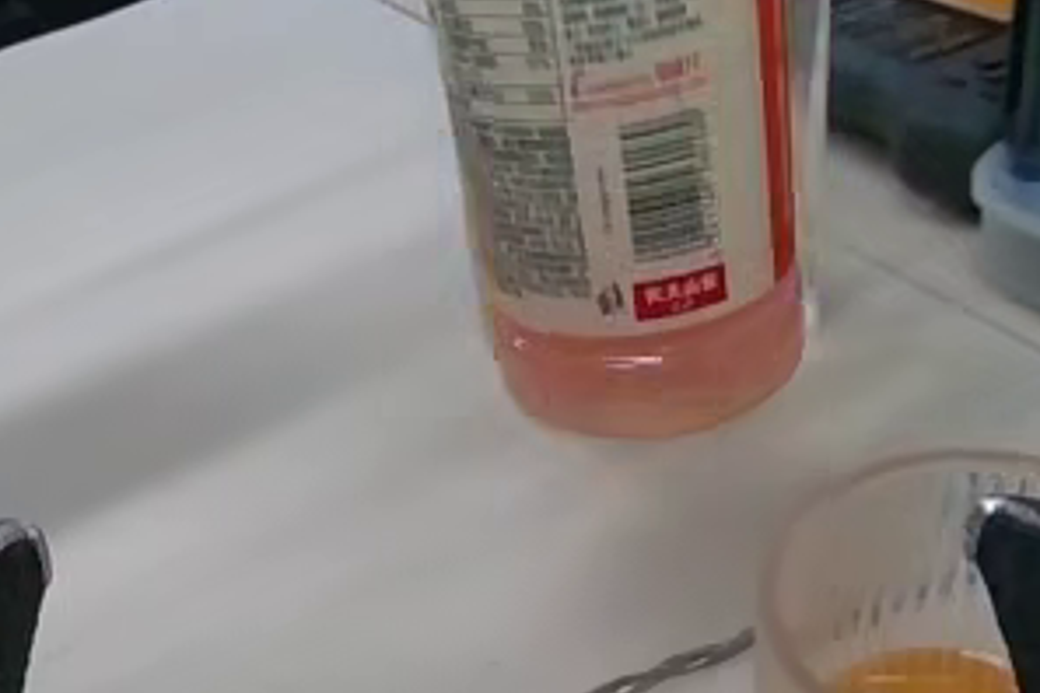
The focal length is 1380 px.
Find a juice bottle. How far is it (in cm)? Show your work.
Position in the image: (586, 68)
Endpoints: (444, 52), (785, 17)
Apparent size = sqrt((785 - 444)^2 + (52 - 17)^2) = 343 px
True size ≈ 7.9 cm
Distance = focal length * true size / apparent size = 1380 * 7.9 / 343 = 31.8 cm
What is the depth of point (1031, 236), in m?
0.386
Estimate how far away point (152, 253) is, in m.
0.499
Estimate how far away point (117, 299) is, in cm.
48.0
